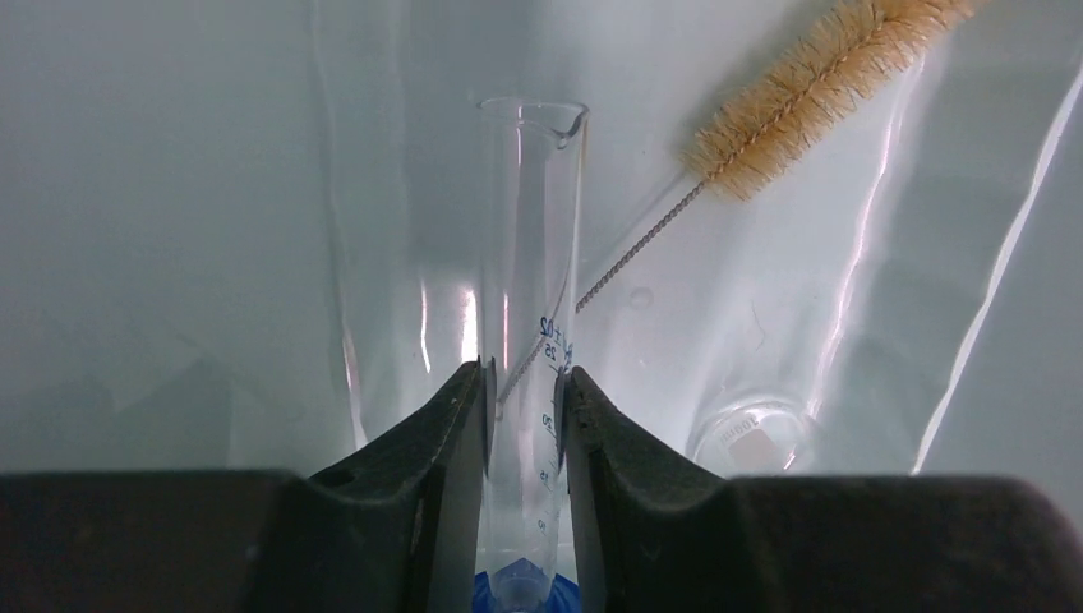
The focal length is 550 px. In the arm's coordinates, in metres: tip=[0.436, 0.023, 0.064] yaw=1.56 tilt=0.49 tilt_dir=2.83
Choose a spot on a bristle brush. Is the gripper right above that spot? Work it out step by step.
Bristle brush: pixel (874, 35)
Going straight down, the gripper lands at: (522, 377)
Gap right in the picture ≈ 0.100 m
Gap up in the picture ≈ 0.086 m
Picture right, in the arm's axes = (cos(yaw), sin(yaw)) = (cos(1.56), sin(1.56)) = (0.011, 1.000)
Picture up, in the arm's axes = (-sin(yaw), cos(yaw)) = (-1.000, 0.011)
Move = gap right × picture right + gap up × picture up = 0.100 × (0.011, 1.000) + 0.086 × (-1.000, 0.011) = (-0.085, 0.101) m
Target = tip + move = (0.436, 0.023) + (-0.085, 0.101) = (0.351, 0.124) m
Length of the move = √((-0.085)² + 0.101²) = 0.132 m
Lined up (within 0.02 m)? 0.132 ≥ 0.02, so no
